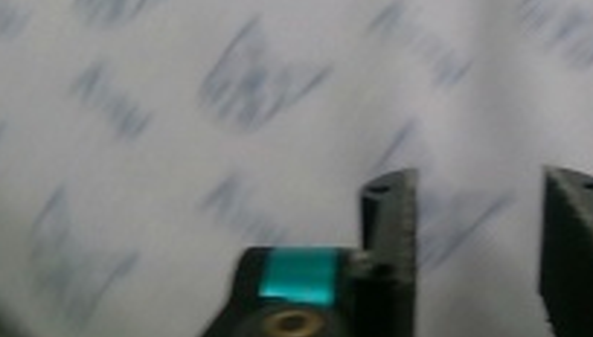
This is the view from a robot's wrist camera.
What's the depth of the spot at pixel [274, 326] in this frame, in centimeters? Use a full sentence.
The distance from the camera to the spot at pixel [274, 326] is 7.0 cm.
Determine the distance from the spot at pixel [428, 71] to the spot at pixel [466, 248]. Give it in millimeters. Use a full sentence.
The spot at pixel [428, 71] and the spot at pixel [466, 248] are 47 mm apart.
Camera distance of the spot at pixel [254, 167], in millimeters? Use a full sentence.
The spot at pixel [254, 167] lies at roughly 149 mm from the camera.
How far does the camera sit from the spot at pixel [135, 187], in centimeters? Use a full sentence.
Looking through the camera, the spot at pixel [135, 187] is about 15.4 cm away.
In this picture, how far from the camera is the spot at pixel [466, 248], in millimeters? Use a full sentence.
The camera sees the spot at pixel [466, 248] at a depth of 125 mm.
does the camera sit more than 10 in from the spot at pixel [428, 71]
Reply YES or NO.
NO.
